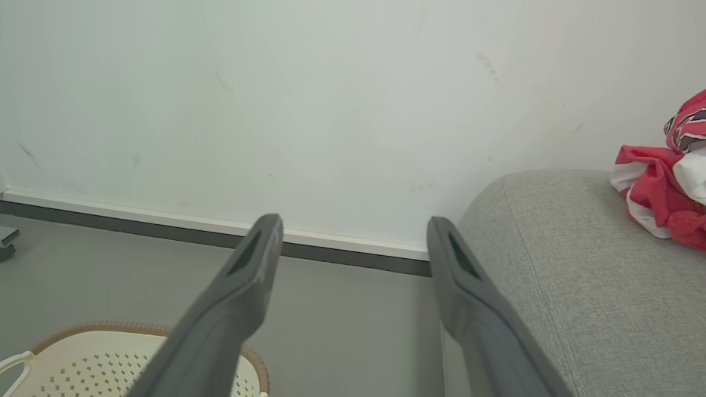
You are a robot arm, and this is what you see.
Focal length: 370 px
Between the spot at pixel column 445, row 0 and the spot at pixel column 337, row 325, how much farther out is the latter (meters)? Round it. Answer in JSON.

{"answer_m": 0.15}

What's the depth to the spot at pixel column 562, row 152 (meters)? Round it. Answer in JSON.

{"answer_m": 0.59}

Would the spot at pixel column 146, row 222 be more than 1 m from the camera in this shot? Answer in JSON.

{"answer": false}

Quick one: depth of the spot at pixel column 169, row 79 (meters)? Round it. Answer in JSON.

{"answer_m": 0.64}

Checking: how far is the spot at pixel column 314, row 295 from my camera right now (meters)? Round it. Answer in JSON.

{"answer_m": 0.72}

